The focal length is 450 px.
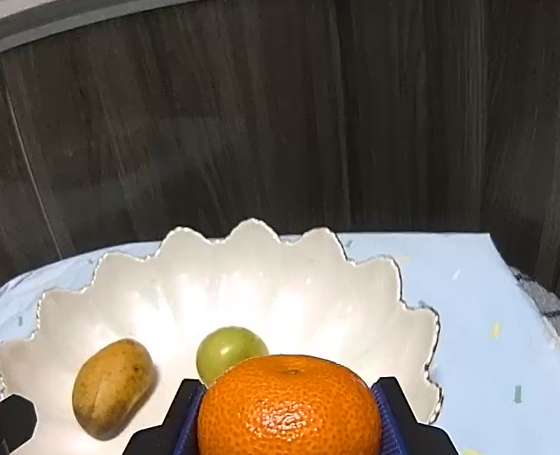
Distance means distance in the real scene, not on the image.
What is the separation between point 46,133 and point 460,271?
0.479 metres

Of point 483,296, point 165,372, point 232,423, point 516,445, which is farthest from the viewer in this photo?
point 483,296

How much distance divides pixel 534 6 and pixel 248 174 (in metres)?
0.431

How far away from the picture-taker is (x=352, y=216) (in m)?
0.738

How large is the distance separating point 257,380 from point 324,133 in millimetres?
593

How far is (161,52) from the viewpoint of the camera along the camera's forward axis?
1.671 ft

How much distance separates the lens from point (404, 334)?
260 mm

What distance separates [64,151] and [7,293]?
181mm

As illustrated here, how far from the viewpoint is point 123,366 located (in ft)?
0.911

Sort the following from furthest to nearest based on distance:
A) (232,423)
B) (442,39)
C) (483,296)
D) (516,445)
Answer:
1. (442,39)
2. (483,296)
3. (516,445)
4. (232,423)

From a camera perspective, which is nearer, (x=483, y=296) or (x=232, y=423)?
(x=232, y=423)

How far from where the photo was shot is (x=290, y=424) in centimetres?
8.9

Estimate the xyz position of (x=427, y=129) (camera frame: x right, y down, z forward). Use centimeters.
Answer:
(17.3, -11.9, 50.5)

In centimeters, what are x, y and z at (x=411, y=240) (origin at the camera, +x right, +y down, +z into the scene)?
(13.2, 1.2, 43.8)

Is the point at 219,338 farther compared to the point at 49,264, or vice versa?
the point at 49,264

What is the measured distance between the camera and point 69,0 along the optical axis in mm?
428

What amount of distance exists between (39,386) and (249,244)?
0.197 metres

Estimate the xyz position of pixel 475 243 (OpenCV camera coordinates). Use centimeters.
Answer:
(19.2, 1.3, 41.1)

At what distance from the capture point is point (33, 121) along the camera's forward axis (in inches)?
18.36

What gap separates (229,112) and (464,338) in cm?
41.3

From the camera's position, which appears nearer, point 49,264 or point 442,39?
point 442,39

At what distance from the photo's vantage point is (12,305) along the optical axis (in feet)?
1.372

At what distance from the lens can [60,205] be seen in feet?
1.707
